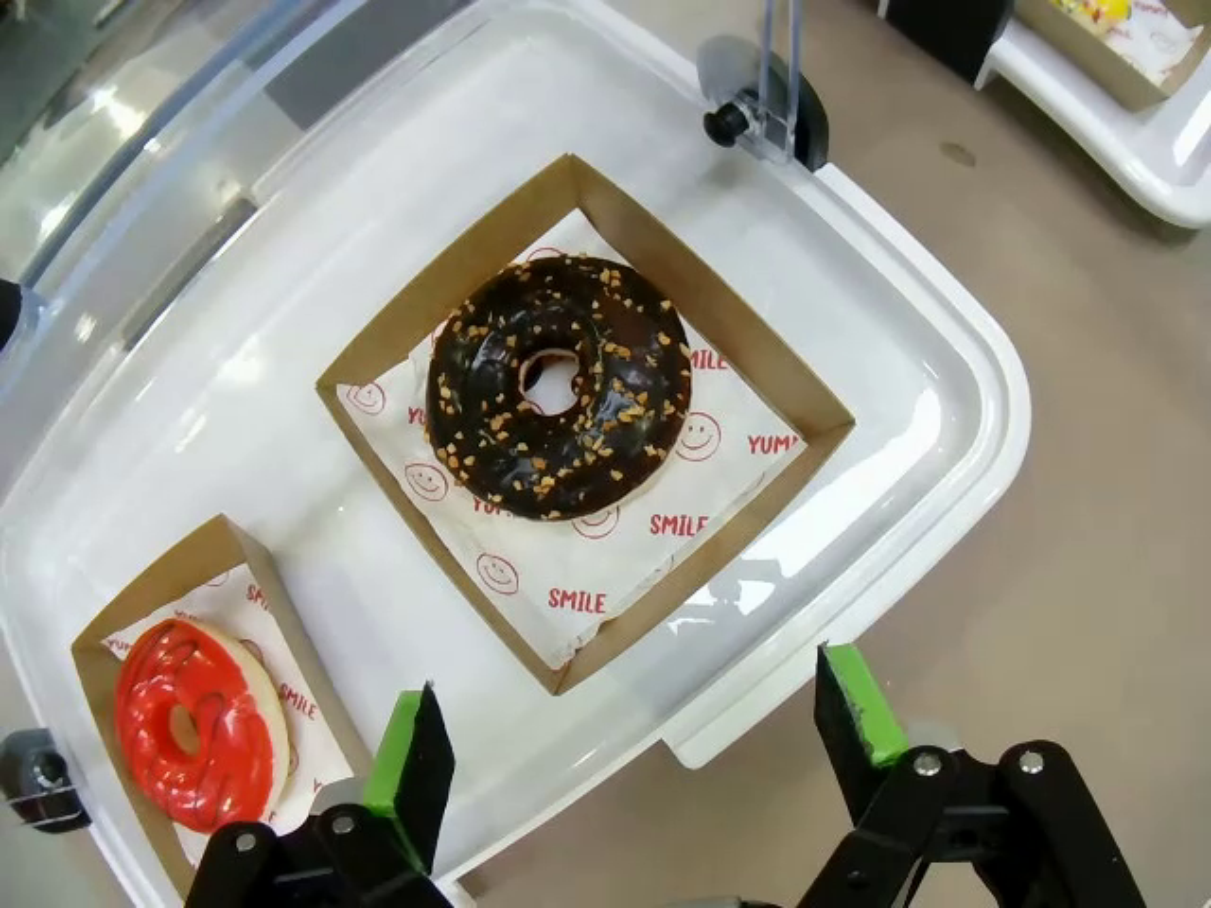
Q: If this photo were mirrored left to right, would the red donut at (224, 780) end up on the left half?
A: No.
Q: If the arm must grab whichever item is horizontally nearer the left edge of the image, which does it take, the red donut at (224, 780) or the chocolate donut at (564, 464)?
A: The red donut.
